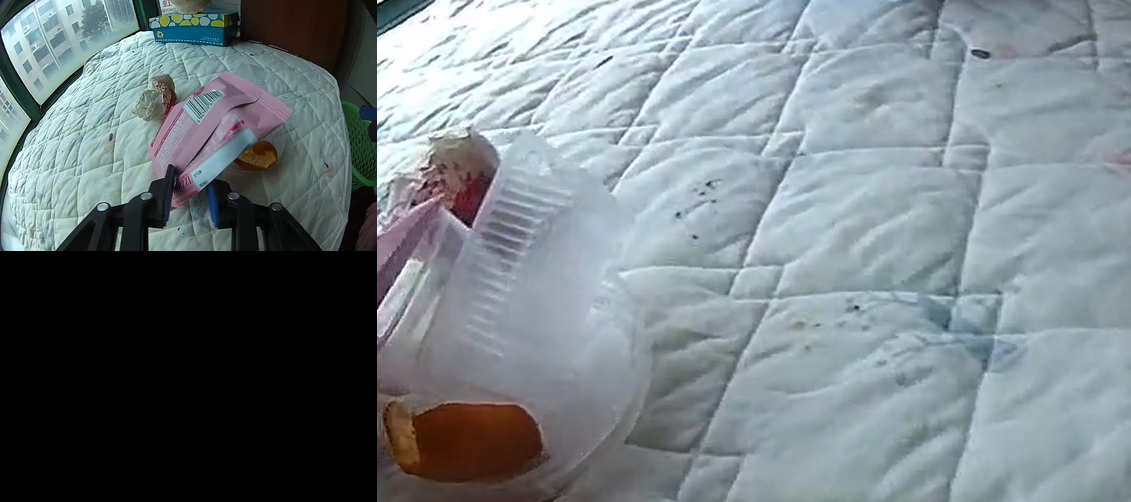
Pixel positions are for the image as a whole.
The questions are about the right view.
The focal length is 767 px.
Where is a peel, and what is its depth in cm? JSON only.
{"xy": [471, 442], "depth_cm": 22.3}
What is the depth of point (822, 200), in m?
0.281
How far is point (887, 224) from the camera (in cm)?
26.4
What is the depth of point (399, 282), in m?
0.226
